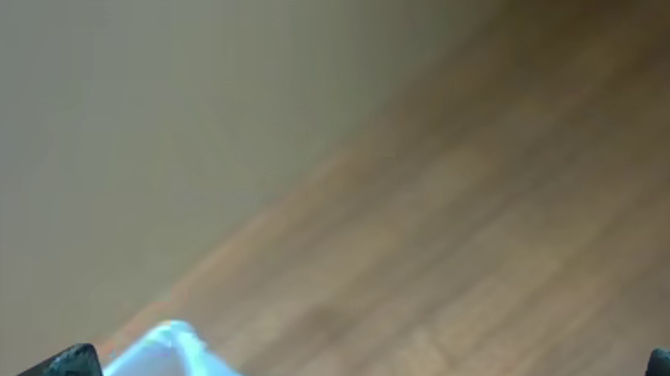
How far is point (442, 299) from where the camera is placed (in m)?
0.56

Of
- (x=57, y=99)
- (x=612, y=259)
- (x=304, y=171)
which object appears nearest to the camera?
(x=612, y=259)

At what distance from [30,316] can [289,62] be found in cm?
41.7

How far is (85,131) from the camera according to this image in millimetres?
577

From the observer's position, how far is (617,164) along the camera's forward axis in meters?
0.54

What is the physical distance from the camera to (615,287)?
1.586 ft

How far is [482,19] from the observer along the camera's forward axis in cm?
72.7

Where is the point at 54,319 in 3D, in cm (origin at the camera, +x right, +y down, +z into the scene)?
(-33.0, 15.6, 70.0)

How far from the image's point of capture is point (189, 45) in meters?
0.57

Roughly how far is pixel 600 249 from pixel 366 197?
0.27 m

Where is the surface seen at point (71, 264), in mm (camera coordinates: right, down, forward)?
(-295, 86, 664)

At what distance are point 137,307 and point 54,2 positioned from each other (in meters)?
0.40

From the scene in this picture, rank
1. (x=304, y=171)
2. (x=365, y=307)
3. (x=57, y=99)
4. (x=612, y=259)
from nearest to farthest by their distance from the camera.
(x=612, y=259) → (x=57, y=99) → (x=365, y=307) → (x=304, y=171)

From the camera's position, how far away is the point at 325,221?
68.9 centimetres

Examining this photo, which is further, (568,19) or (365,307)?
(568,19)

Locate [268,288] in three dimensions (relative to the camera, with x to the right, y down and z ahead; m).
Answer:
(-0.076, 0.119, 0.675)

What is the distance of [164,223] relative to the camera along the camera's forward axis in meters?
0.69

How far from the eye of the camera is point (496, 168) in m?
0.61

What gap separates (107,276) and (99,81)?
25.7 centimetres

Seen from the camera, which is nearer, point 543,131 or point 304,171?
point 543,131

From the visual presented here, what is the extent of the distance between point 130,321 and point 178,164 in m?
0.24

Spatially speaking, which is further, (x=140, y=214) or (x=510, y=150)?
(x=140, y=214)

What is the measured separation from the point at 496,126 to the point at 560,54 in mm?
125
